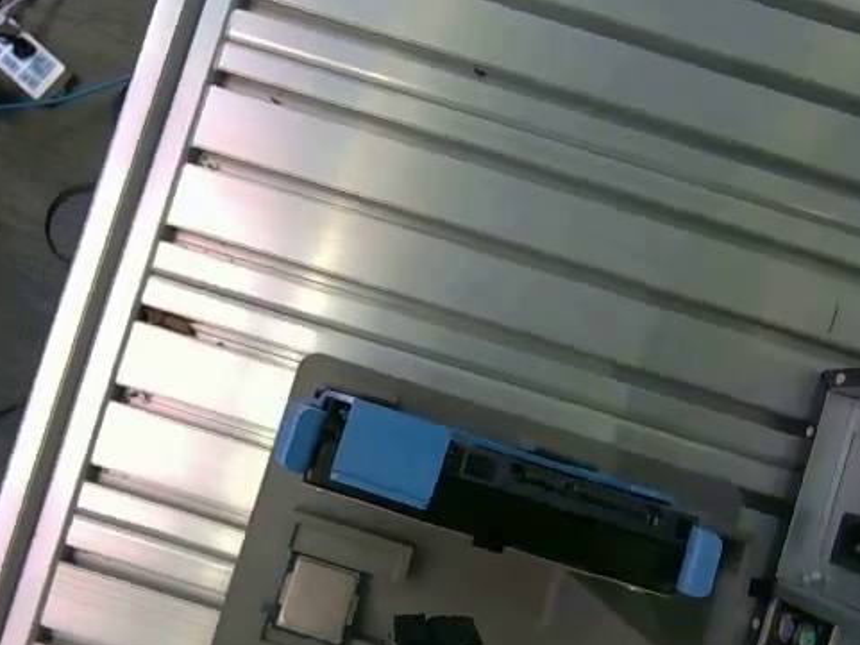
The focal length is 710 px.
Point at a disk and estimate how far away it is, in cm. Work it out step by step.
Pixel: (496, 486)
Opposite edges: (283, 425), (715, 566)
Span in pixels = √((715 - 283)² + (566 - 425)²) = 454 px
Real span ≈ 11.1 cm
Depth = focal length · real span / span in pixels = 710 · 11.1 / 454 = 17.4 cm
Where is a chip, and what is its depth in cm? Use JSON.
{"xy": [313, 599], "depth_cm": 31.8}
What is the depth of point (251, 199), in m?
0.343
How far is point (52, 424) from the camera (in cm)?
33.9
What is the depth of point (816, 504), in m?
0.325
